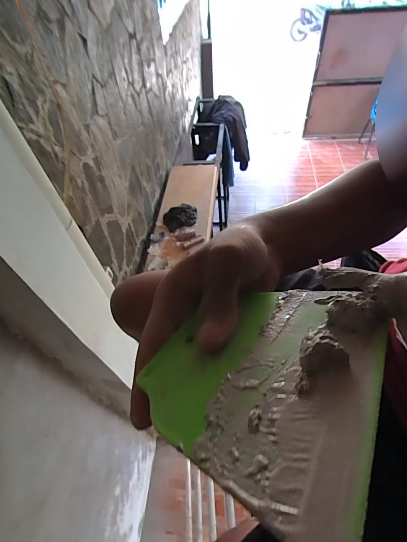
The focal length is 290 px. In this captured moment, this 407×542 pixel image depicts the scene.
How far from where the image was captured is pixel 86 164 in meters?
0.971

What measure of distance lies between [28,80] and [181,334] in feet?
2.672

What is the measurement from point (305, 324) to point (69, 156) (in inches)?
36.13

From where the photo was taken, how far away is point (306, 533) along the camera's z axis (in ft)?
0.257

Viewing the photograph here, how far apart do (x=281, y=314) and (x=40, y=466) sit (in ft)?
3.355

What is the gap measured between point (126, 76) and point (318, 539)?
1.545 m

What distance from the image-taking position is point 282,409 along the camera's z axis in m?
0.112

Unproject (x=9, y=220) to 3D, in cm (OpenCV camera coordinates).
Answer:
(-33.0, -8.6, 50.6)

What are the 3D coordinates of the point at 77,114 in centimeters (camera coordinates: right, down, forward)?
(-38.4, -47.8, 90.2)

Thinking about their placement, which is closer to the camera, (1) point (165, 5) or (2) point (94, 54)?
(2) point (94, 54)

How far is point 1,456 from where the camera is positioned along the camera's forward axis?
704 millimetres

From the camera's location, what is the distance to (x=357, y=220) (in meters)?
0.305

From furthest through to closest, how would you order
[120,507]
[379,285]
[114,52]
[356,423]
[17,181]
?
[120,507] → [114,52] → [17,181] → [379,285] → [356,423]

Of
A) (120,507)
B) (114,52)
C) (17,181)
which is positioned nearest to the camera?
(17,181)

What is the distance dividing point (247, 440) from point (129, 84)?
5.033ft

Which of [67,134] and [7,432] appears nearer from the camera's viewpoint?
[7,432]

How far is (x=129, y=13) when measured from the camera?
1268 mm

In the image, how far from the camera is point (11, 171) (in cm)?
49.9

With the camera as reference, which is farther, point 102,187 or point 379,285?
point 102,187

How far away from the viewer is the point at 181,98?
2.473 meters

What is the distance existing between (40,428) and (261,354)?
93.9 cm

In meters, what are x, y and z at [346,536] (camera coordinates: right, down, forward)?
(0.038, 0.070, 0.076)

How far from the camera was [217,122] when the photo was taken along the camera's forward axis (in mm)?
2538
